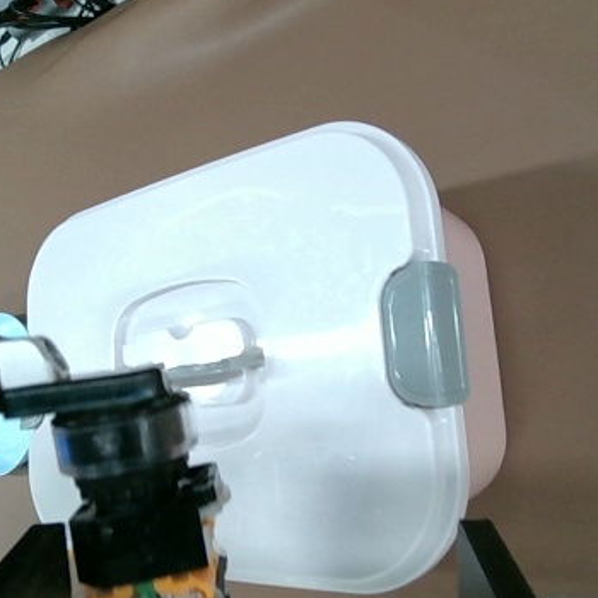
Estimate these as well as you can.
**Give me the side offset to the switch at (146, 566), measured from the fingertips.**
0.029 metres to the left

**Compute the depth of the switch at (146, 566) in camera coordinates.**
0.162 metres

**Along the gripper frame's vertical axis, how far is the switch at (146, 566) from where the gripper points?**
0.007 metres down

